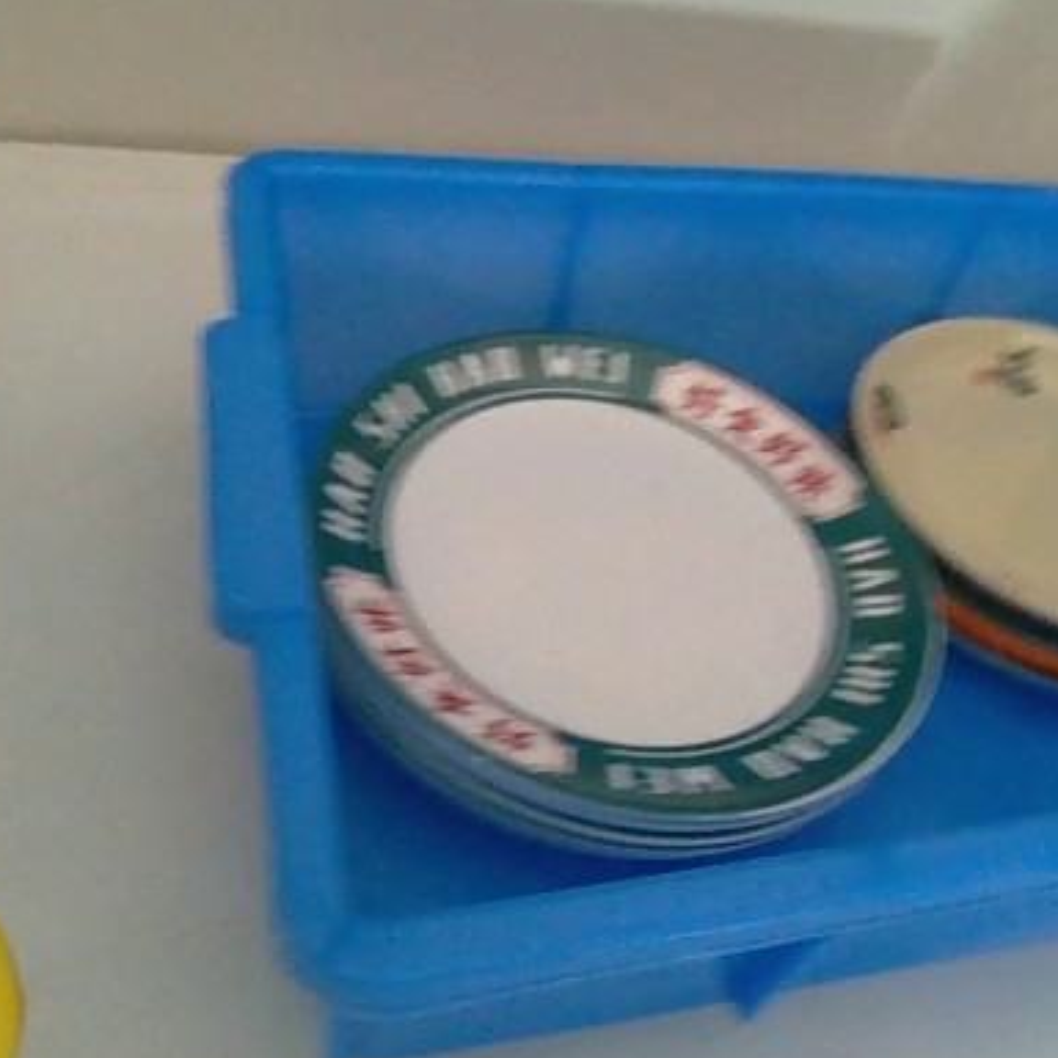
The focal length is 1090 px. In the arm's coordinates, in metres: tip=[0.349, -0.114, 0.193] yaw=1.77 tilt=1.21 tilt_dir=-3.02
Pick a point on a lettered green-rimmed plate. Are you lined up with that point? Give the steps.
Lettered green-rimmed plate: at (602, 568)
Where the gripper would land if it went straight down: below the picture
Gap right in the picture ~ 0.044 m
Gap up in the picture ~ 0.177 m
Picture right, in the arm's axes = (cos(yaw), sin(yaw)) = (cos(1.77), sin(1.77)) = (-0.198, 0.980)
Picture up, in the arm's axes = (-sin(yaw), cos(yaw)) = (-0.980, -0.198)
Move = gap right * picture right + gap up * picture up = 0.044 * (-0.198, 0.980) + 0.177 * (-0.980, -0.198) = (-0.182, 0.008) m
Goal = tip + move = (0.349, -0.114) + (-0.182, 0.008) = (0.167, -0.106) m
Distance to move = sqrt((-0.182)**2 + 0.008**2) = 0.182 m
Lined up (within 0.02 m)? 0.182 >= 0.02, so no
